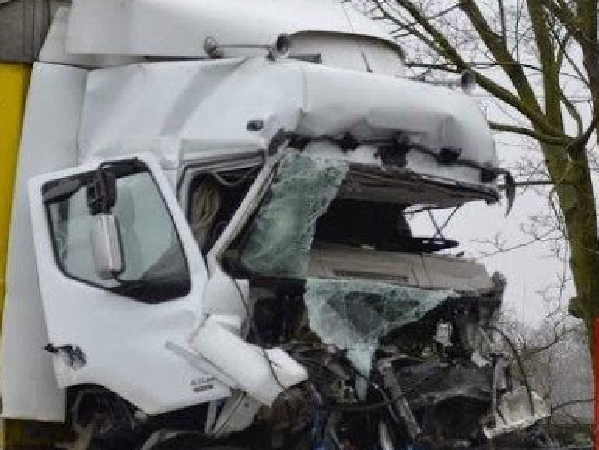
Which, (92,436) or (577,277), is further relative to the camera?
(577,277)

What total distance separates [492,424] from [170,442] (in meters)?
1.87

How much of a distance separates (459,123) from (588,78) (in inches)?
327

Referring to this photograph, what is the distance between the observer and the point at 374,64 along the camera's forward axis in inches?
563

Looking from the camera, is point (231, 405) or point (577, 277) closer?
point (231, 405)

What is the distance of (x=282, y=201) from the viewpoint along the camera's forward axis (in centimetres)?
1335

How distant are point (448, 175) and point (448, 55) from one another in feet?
28.7

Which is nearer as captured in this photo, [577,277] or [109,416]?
[109,416]

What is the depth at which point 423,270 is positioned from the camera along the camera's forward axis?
14391 mm

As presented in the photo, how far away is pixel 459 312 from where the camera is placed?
46.3 ft

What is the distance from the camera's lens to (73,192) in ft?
46.0

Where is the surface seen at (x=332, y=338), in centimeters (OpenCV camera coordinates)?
(18, 63, 1315)

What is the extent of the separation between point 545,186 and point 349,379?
33.0ft

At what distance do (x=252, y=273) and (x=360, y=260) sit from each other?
0.93 meters

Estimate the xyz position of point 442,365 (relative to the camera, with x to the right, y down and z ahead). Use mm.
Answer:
(827, 809, 13646)

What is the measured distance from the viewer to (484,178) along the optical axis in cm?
1462

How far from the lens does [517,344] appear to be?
47.2 ft

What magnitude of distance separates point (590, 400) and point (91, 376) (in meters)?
6.44

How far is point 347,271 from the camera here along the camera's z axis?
13770 millimetres

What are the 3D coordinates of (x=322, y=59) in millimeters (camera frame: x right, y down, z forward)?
(138, -971, 13967)

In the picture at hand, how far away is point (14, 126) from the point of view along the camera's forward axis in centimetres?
1430
